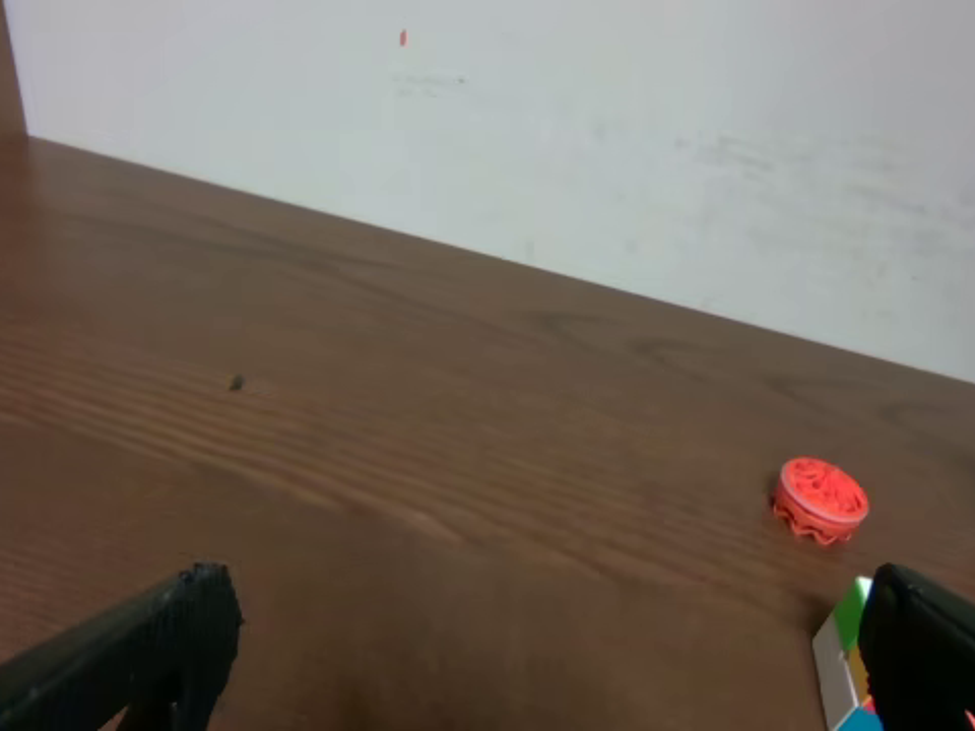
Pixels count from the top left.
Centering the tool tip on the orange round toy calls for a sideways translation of 161 millimetres to the right.
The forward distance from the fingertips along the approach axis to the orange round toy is 234 millimetres.
